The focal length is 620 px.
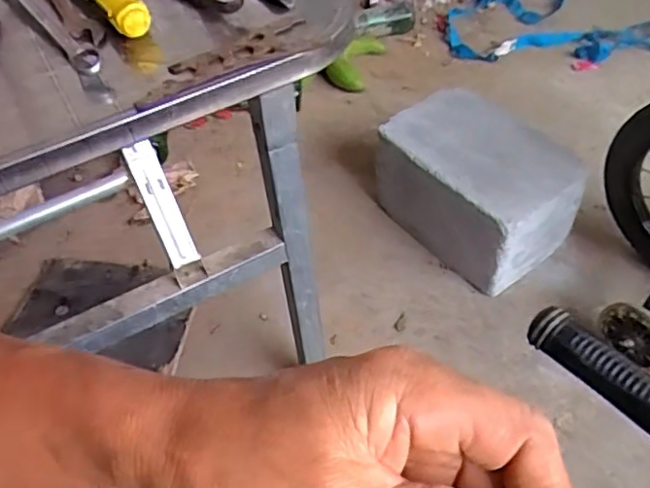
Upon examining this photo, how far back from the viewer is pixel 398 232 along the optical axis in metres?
1.14

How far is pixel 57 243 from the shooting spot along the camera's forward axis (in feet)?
3.77

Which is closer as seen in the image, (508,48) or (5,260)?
(5,260)

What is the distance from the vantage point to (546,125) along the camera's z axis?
44.80 inches

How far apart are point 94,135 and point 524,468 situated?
413 millimetres

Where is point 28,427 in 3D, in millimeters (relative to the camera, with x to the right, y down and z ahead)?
(-117, 73, 247)

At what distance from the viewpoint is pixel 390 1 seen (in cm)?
146.6

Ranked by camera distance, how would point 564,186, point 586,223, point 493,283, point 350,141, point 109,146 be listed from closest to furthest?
point 109,146 < point 564,186 < point 493,283 < point 586,223 < point 350,141

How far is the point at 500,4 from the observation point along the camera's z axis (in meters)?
1.45

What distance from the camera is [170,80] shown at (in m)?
0.53

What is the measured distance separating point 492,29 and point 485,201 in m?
0.67

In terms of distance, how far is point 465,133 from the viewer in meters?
1.01

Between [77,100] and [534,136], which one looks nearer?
[77,100]

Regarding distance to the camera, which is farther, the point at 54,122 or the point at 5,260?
the point at 5,260

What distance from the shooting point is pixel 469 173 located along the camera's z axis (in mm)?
981

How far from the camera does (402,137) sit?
1.04 metres

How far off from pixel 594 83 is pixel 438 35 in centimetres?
36.6

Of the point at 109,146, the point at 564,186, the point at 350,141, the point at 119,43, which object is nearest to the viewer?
the point at 109,146

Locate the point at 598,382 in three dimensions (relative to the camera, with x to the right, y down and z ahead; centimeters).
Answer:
(15.8, 8.0, 36.0)

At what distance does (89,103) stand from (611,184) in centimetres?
77.9

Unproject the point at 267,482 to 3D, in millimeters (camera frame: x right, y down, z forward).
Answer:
(-17, 71, 187)

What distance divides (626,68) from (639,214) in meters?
0.51

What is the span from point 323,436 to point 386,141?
88.3cm
